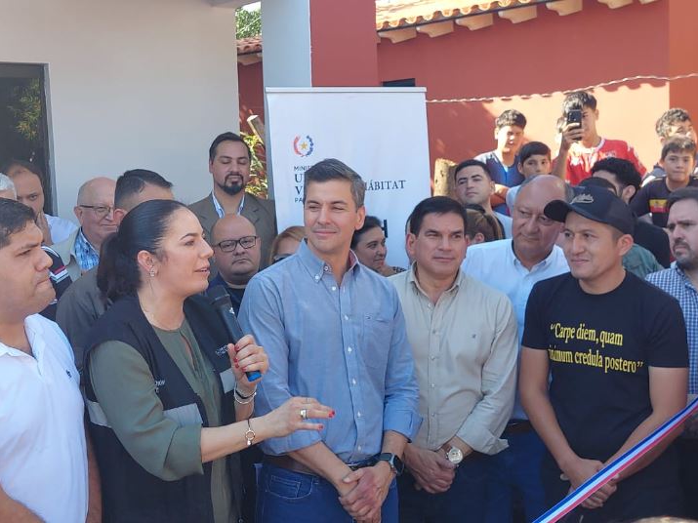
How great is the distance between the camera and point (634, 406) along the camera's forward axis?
363cm

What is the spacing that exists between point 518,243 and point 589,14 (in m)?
8.48

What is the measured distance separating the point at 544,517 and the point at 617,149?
520cm

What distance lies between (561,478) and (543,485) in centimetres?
20

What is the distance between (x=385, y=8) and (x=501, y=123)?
7987 millimetres

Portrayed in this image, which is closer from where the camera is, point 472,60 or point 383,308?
point 383,308

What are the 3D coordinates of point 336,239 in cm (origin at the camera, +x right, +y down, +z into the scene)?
(-5, -9, 348)

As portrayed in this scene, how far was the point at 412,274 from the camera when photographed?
4064mm

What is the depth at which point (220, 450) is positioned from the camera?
8.95 ft

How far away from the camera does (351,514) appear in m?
3.37

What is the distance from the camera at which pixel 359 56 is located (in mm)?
7328

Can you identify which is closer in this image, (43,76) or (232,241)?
(232,241)

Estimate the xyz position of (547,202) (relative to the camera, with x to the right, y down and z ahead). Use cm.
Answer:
(97, -29, 433)

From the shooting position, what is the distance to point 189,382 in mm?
2879

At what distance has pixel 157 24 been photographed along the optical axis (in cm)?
728

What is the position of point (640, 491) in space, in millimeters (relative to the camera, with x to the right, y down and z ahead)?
(1215, 958, 3683)

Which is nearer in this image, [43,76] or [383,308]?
[383,308]

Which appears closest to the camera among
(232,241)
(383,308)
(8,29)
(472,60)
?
(383,308)

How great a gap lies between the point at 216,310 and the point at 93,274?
791mm

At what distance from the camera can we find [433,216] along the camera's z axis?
3.96 meters

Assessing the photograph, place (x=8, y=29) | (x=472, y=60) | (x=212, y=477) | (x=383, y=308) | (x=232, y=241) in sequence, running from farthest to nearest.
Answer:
(x=472, y=60)
(x=8, y=29)
(x=232, y=241)
(x=383, y=308)
(x=212, y=477)

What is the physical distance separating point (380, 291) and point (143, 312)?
110 centimetres

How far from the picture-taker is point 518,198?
14.6 feet
